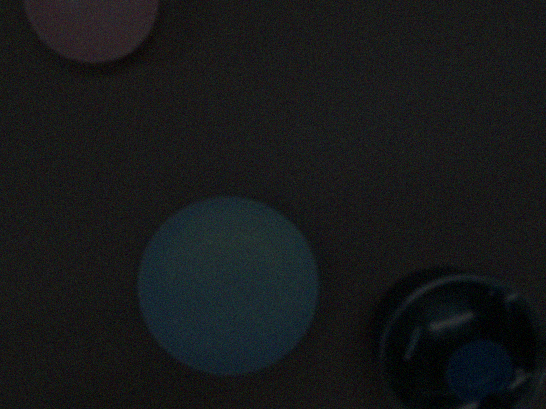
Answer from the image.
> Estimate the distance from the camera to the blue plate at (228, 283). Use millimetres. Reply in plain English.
Roughly 627 millimetres.
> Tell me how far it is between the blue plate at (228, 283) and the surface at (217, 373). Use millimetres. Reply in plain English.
approx 104 millimetres
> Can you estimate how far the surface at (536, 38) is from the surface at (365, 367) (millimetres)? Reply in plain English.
Straight line: 416 millimetres.
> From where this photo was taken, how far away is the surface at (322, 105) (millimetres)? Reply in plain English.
It's about 639 millimetres away.
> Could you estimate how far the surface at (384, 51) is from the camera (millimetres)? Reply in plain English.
Roughly 635 millimetres from the viewpoint.
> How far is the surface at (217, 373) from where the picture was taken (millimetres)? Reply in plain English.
About 626 millimetres.
